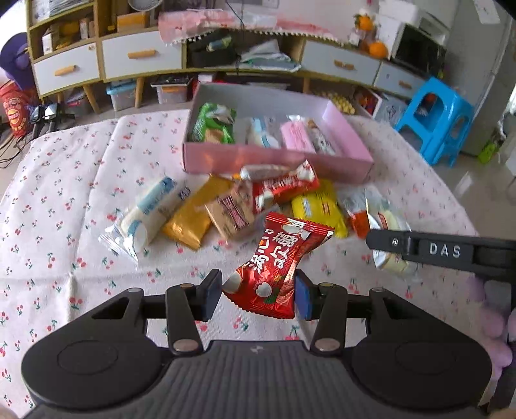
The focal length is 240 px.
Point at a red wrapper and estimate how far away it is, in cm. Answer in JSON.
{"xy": [260, 287], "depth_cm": 14.1}
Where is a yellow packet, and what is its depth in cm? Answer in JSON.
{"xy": [187, 227], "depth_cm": 22.3}
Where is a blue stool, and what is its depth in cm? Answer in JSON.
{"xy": [447, 109], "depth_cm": 85.9}
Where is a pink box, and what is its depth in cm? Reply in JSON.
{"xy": [352, 163], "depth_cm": 28.9}
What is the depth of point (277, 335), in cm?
17.8
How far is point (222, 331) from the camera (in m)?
0.177
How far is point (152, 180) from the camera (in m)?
0.266
